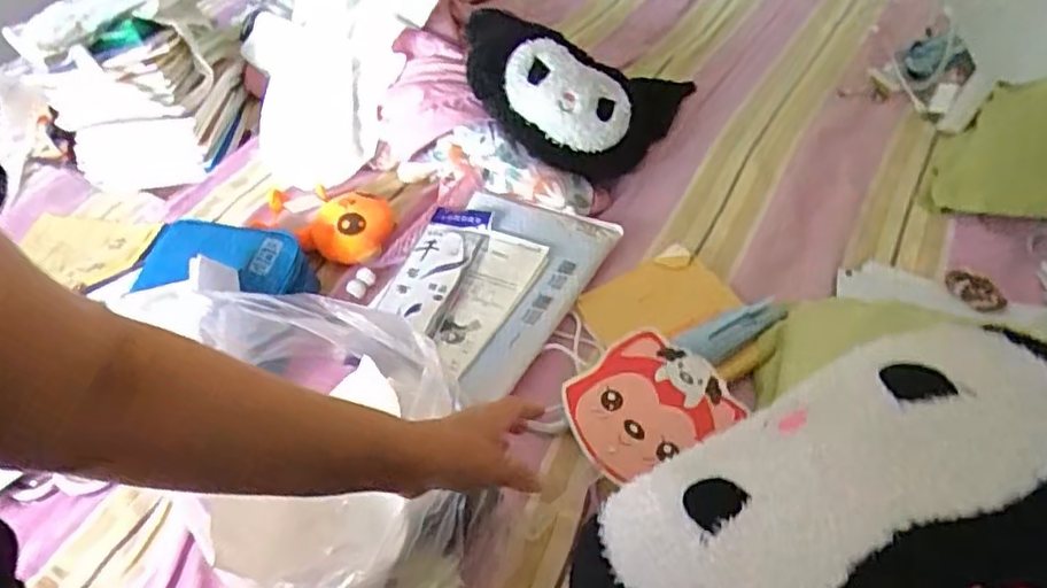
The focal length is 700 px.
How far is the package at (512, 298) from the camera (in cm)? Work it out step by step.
Edge pixels: (595, 219), (464, 404)
Physical span ~ 31.3 cm
Span in pixels = sqrt((595 - 464)**2 + (404 - 219)**2) = 227 px
Distance = focal length * physical span / span in pixels = 700 * 31.3 / 227 = 96.5 cm
